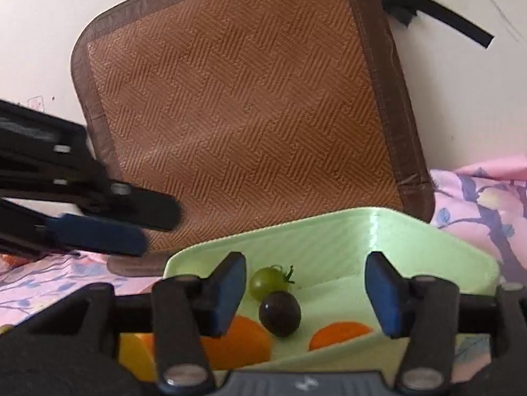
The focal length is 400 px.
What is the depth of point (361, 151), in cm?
41.9
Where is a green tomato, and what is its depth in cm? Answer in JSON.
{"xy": [268, 281], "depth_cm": 27.9}
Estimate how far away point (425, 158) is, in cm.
43.8
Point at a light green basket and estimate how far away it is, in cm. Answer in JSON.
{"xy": [367, 219], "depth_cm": 31.5}
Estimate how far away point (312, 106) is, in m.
0.417
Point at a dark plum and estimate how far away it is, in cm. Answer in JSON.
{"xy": [279, 313], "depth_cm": 23.9}
